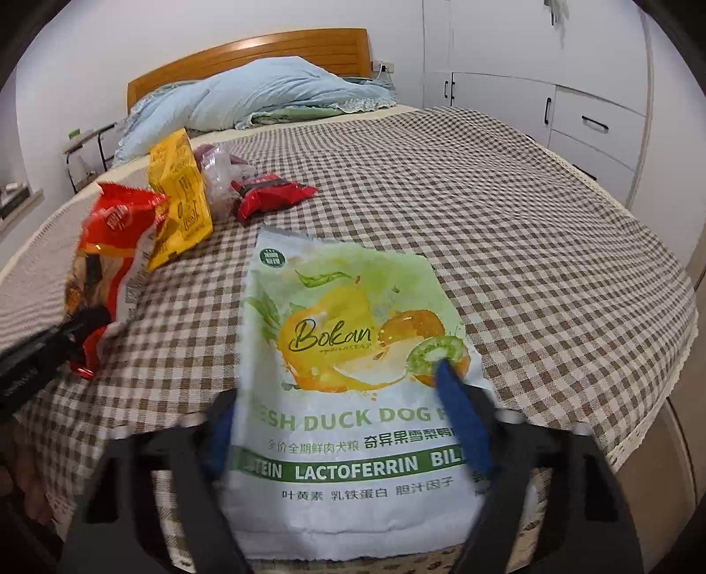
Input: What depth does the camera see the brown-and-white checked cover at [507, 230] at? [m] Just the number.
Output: 0.210
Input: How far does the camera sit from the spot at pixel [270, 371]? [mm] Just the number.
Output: 117
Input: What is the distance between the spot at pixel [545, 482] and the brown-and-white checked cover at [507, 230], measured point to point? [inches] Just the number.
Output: 8.0
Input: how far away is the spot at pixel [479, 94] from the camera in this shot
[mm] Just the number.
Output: 1064
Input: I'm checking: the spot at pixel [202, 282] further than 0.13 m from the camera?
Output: yes
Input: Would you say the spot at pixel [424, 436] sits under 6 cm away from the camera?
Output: no
